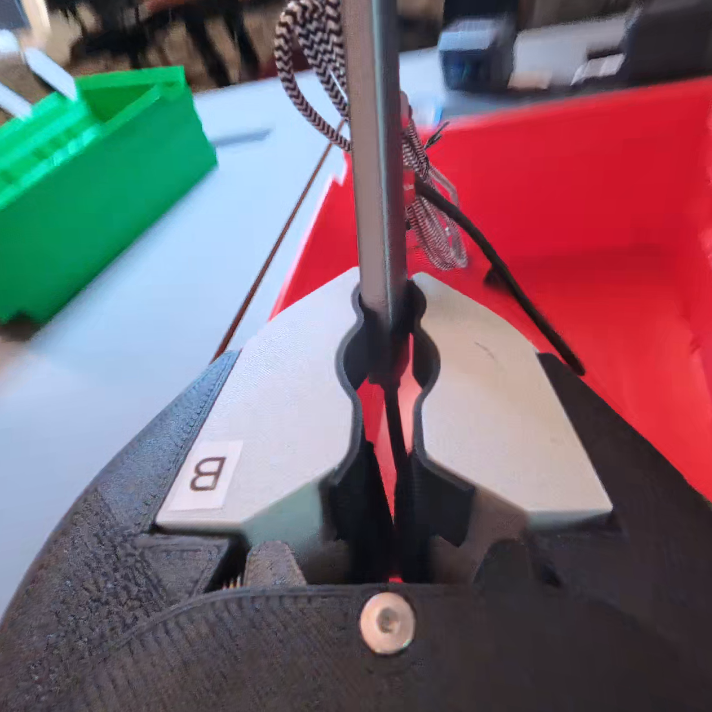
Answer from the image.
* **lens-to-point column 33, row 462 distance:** 34.6 cm.
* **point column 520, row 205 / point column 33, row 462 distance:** 37.8 cm.
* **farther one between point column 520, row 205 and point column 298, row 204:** Point column 298, row 204.
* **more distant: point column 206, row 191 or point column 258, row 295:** Point column 206, row 191.
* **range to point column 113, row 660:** 5.2 cm.
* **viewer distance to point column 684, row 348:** 24.0 cm.
